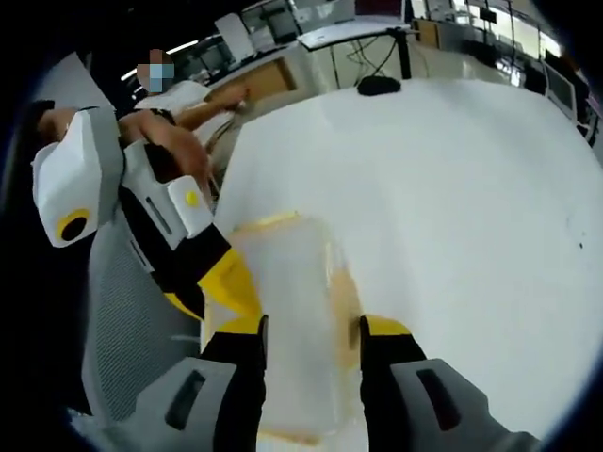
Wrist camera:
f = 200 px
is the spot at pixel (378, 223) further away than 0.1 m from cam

yes

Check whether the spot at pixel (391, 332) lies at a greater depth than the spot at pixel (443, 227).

no

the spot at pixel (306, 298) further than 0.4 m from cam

no

